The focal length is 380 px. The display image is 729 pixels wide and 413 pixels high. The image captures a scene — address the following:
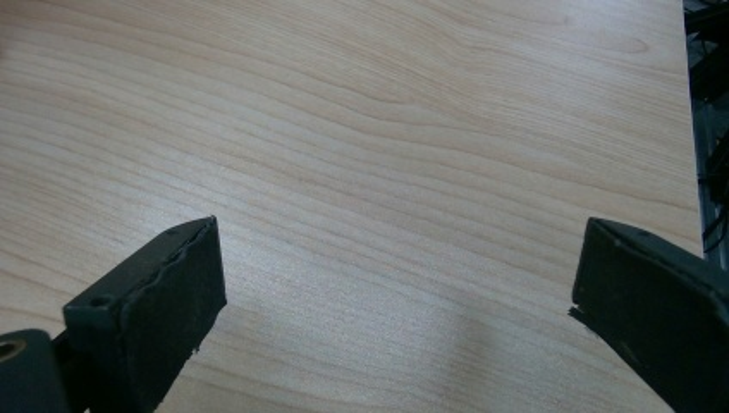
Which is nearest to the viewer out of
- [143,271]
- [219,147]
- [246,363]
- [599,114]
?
[143,271]

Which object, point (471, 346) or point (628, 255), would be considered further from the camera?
point (471, 346)

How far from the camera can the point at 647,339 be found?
0.07m

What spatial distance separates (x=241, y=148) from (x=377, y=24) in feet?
0.30

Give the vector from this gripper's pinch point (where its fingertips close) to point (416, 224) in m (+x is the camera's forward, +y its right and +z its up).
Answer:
(0.026, 0.011, 0.000)

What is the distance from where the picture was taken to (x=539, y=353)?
0.12 metres

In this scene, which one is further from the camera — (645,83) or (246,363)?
(645,83)

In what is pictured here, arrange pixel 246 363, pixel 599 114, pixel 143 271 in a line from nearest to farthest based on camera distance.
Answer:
1. pixel 143 271
2. pixel 246 363
3. pixel 599 114

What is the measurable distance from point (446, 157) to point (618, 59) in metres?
0.12

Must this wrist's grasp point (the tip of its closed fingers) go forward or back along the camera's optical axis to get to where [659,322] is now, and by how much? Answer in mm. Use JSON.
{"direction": "back", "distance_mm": 47}

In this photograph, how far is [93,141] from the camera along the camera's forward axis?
0.14 m

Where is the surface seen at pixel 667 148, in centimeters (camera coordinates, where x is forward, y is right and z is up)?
(16.5, 13.6, 2.6)

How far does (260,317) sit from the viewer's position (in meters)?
0.12

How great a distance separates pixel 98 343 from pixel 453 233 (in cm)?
11.1

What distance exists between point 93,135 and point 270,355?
10.7cm

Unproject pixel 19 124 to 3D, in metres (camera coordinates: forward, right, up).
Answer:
(0.139, -0.129, 0.031)

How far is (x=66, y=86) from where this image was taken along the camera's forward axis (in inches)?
5.84

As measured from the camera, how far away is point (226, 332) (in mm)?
116

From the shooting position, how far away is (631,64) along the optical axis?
18.7 cm

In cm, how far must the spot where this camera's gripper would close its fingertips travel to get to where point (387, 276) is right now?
2.4

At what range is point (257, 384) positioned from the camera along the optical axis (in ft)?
0.36

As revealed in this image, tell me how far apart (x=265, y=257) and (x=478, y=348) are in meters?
0.08

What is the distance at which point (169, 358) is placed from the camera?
7.1 cm

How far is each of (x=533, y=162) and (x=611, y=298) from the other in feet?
0.30

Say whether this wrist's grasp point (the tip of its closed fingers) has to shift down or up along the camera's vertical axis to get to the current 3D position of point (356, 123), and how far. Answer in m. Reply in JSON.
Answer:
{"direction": "up", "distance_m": 0.041}

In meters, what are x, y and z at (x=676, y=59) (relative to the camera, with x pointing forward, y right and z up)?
(0.192, 0.161, 0.076)

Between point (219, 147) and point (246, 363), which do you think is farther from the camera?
point (219, 147)
